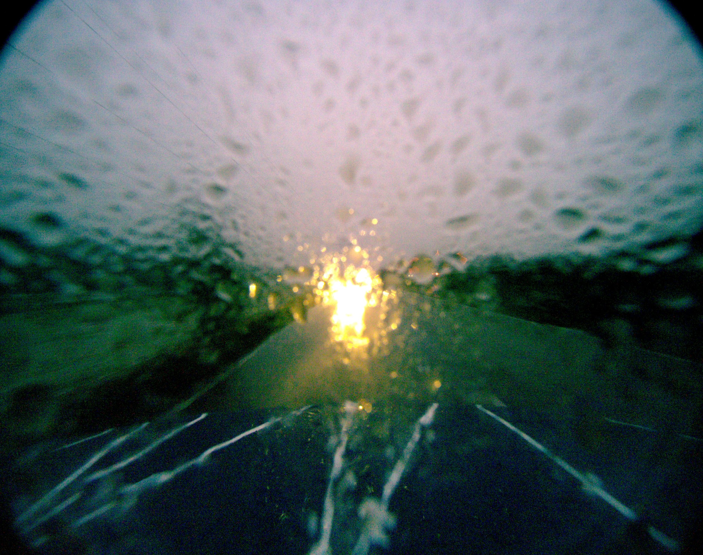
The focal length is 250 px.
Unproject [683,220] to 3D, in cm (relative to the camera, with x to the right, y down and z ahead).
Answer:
(1149, -206, 858)

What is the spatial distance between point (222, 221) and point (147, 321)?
25294 millimetres

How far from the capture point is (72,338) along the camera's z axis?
2106 centimetres

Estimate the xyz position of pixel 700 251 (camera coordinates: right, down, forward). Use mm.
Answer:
(11284, -921, 8004)

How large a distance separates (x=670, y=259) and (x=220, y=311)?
55.7 ft

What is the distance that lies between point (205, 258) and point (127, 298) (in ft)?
225

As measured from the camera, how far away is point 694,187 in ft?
33.3

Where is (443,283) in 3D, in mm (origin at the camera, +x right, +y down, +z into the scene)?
(16977, 543, 46131)

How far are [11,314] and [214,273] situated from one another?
159ft

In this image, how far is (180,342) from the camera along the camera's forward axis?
19.5 m

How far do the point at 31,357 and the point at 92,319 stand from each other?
1818 centimetres

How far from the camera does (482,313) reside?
10816 millimetres

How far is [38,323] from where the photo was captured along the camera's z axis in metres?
27.8

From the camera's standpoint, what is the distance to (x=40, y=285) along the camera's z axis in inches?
3142

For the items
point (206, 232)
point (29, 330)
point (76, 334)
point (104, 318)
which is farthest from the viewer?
point (104, 318)

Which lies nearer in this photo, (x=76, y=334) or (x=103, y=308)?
(x=76, y=334)

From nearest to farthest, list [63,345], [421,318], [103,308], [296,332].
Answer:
1. [296,332]
2. [421,318]
3. [63,345]
4. [103,308]

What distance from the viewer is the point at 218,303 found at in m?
10.8

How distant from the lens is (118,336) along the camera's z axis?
70.3 ft

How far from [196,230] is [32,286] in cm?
11575

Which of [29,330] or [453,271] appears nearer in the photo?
[29,330]

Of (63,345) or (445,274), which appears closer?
(63,345)

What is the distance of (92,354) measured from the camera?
16602 millimetres
